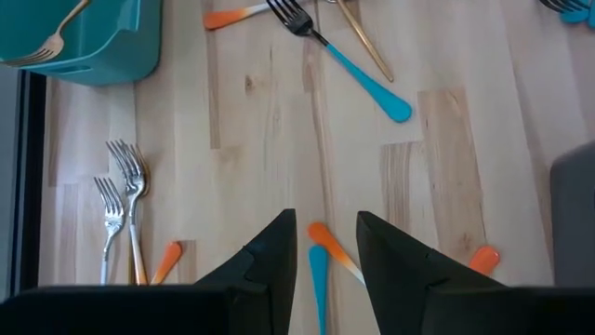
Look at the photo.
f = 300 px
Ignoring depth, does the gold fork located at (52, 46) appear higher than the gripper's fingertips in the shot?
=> yes
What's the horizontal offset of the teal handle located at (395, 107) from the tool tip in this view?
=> right: 3.2 inches
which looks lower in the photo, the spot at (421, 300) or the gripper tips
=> the spot at (421, 300)
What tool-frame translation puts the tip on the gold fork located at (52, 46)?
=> left: 11.0 inches, up: 2.8 inches, forward: 9.9 inches
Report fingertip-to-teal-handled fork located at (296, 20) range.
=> 11.2 inches
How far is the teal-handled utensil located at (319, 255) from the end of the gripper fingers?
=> 7.6 inches
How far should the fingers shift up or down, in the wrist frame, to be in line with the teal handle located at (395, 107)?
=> up: 0.5 inches
